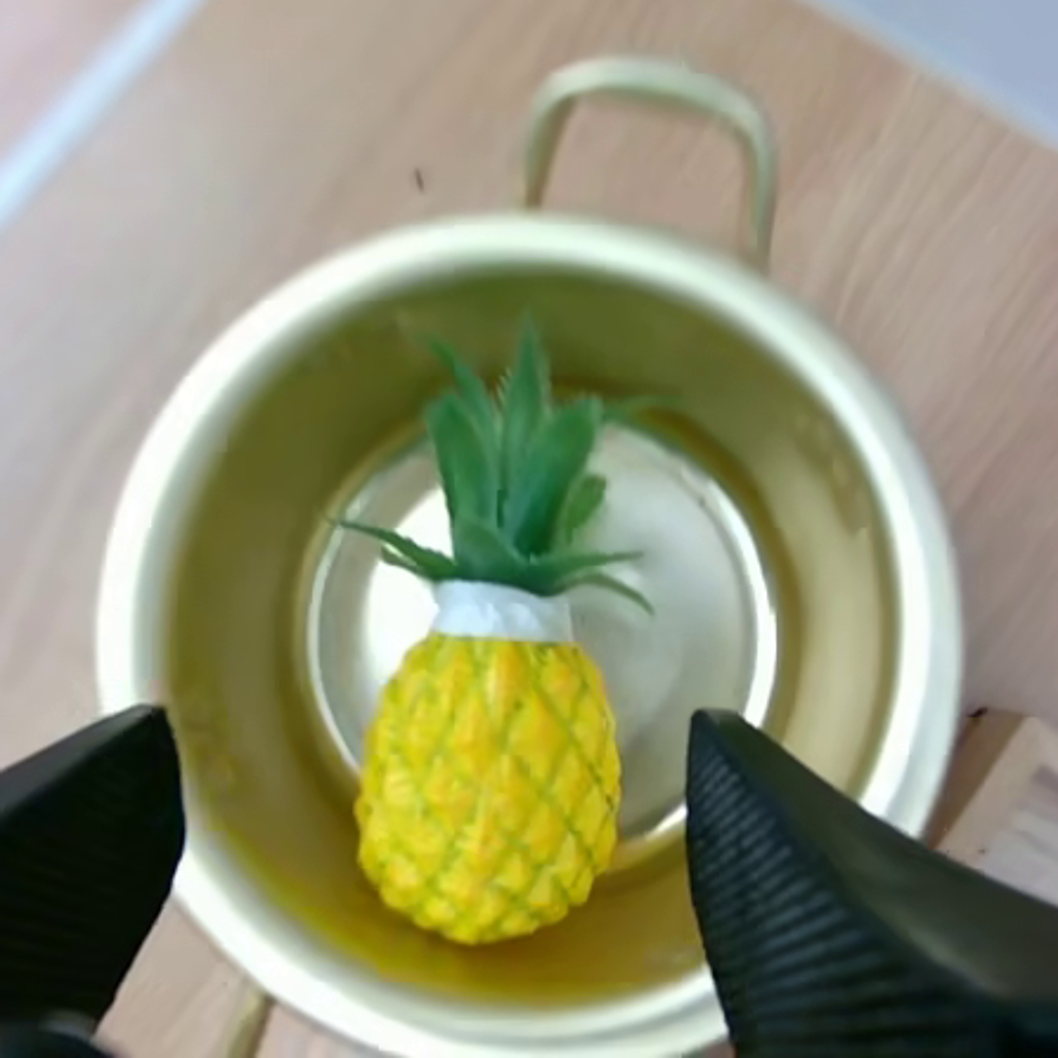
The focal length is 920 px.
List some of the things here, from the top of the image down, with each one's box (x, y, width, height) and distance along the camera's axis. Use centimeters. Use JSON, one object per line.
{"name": "gold metal pot", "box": [97, 59, 864, 999], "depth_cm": 21.7}
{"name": "yellow toy pineapple", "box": [343, 327, 306, 617], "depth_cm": 18.0}

